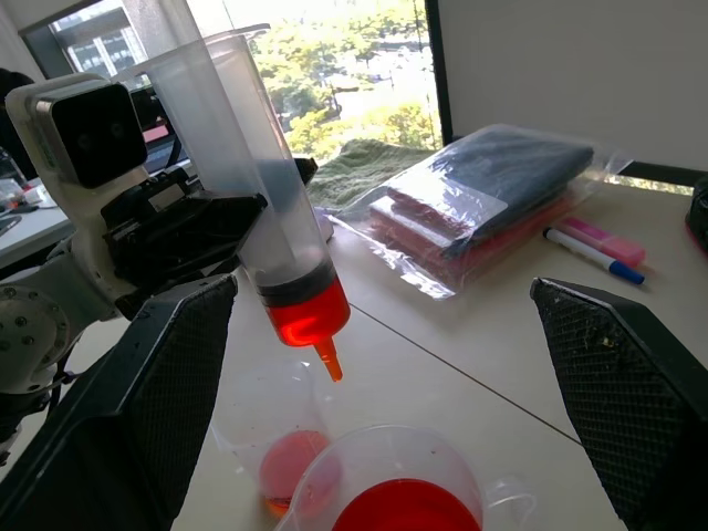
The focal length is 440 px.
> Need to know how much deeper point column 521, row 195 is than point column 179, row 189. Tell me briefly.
12.1 inches farther.
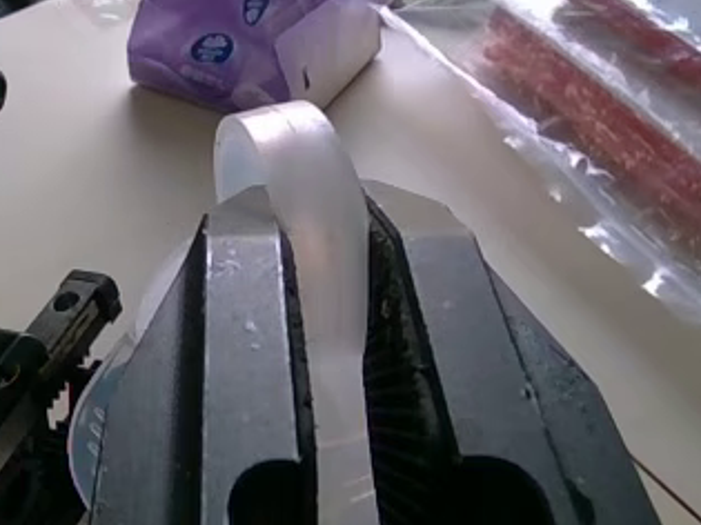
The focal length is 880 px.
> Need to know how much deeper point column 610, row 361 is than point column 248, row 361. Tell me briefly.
11.7 inches farther.
